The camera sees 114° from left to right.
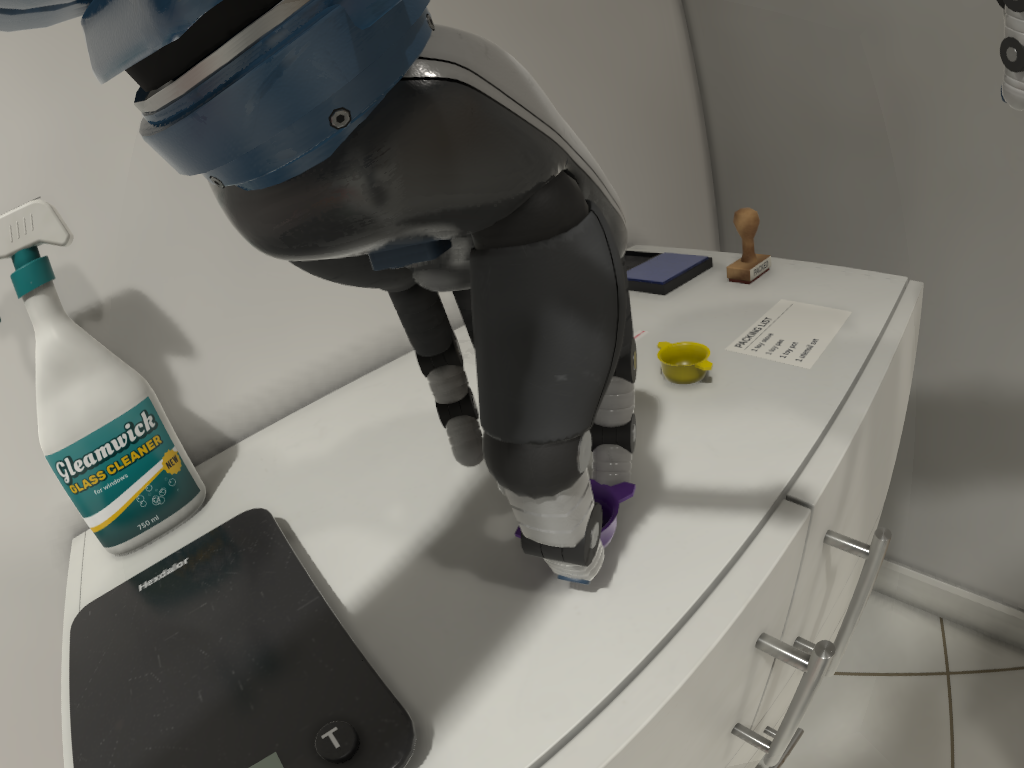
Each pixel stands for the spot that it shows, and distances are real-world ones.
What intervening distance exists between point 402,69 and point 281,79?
0.077ft

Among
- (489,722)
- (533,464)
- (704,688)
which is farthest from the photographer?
(704,688)

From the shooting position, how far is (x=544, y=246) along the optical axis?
0.12 meters

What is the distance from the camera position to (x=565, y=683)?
0.595 feet

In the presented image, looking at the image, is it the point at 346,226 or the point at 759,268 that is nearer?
the point at 346,226

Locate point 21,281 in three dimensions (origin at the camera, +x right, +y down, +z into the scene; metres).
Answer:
(-0.330, -0.069, 0.229)

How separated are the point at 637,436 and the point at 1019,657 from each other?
1159 mm

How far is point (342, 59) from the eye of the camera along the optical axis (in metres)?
0.07

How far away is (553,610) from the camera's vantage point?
0.711 feet

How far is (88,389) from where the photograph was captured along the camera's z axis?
27.3cm

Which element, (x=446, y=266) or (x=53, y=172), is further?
(x=53, y=172)

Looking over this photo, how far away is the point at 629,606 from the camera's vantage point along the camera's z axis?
209 millimetres

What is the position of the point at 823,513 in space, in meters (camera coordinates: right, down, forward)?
(0.181, 0.075, 0.255)

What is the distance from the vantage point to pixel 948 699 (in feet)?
2.00

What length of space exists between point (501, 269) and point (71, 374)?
33.4 cm

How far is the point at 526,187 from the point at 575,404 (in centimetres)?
5.6

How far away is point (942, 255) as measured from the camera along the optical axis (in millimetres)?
581

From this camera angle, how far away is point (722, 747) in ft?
0.97

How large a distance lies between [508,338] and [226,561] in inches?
9.61

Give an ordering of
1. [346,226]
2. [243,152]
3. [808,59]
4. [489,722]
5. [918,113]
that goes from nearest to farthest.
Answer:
[243,152] → [346,226] → [489,722] → [918,113] → [808,59]

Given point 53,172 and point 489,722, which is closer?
point 489,722

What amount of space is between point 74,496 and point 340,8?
1.286 ft

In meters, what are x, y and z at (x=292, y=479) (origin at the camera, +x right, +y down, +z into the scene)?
(-0.167, 0.073, 0.362)
